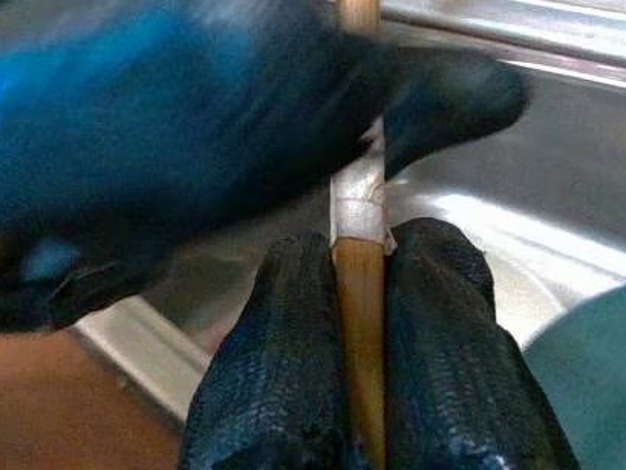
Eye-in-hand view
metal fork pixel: metal fork not found
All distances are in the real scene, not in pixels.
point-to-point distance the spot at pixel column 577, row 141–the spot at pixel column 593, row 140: 0.5 inches
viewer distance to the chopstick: 3.3 inches
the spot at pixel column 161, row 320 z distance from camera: 10.7 inches
